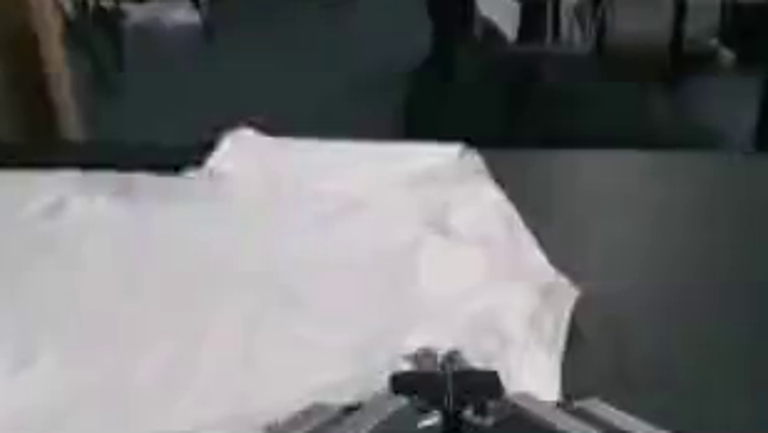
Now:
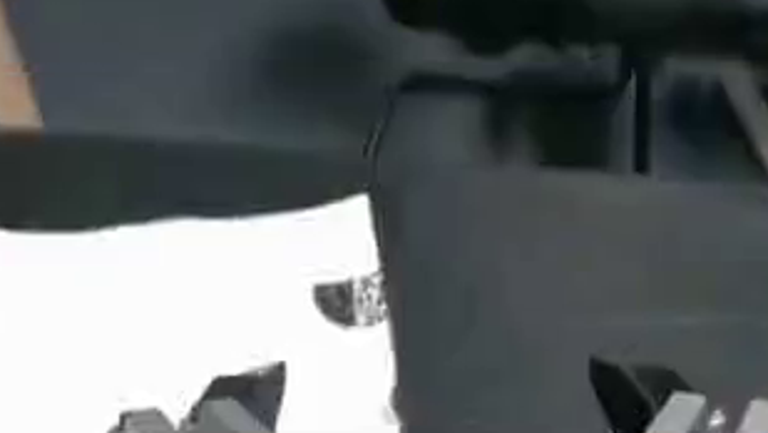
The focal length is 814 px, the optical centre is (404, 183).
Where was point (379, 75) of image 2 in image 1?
hidden
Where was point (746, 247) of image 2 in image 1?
[619, 171]
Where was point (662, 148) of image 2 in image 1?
hidden
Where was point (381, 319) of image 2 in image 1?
[413, 199]
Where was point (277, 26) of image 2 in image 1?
hidden
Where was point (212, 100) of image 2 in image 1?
hidden
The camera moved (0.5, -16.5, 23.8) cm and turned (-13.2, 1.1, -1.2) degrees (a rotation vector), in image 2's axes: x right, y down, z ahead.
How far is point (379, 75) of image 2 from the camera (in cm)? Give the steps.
In image 1: hidden, so can't triangulate
Depth ≈ 212.5 cm
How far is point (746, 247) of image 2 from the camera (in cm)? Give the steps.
In image 1: (619, 171)
Lens distortion: small
With the camera's turn undone = (619, 171) rotated by (13.2, -1.1, 1.2) degrees = (611, -16)
Parallax in y = -16 - 247 = -263 px
Pixels from centre = -16 - 183 = -199 px
Depth = (focal length · move down - pixels from centre · move ahead) / parallax = (814 · (-16.5) - (-199) · 23.8) / (-263) = (-13431 - (-4736.2)) / (-263) = -8694.8 / (-263) = 33.1 cm
